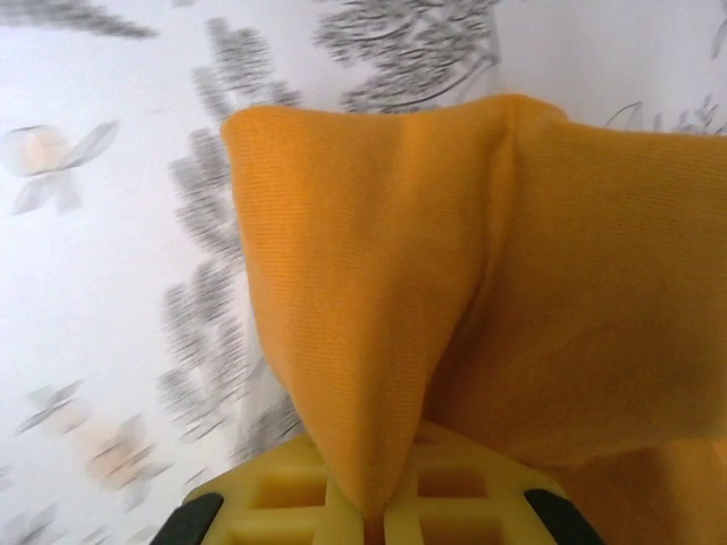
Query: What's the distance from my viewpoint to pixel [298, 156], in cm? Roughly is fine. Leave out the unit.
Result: 7
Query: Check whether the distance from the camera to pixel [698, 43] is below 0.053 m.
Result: no
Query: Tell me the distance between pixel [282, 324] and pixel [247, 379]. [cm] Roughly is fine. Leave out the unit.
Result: 3
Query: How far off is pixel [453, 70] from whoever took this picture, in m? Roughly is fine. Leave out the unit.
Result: 0.10
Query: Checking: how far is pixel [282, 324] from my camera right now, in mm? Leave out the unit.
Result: 71
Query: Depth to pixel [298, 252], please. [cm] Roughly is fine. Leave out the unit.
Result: 7
